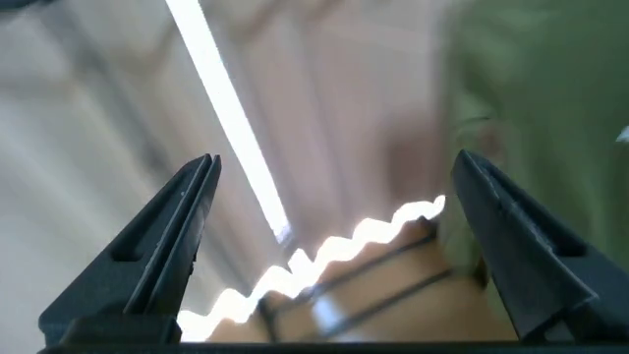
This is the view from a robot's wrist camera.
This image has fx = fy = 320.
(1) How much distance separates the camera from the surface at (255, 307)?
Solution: ~1.27 metres
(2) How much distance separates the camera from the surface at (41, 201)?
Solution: ~0.80 metres
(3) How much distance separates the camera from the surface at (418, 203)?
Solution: ~1.30 metres
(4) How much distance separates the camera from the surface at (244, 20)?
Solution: ~0.72 metres
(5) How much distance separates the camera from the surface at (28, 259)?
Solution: ~0.86 metres
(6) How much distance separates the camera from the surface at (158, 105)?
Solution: ~0.78 metres
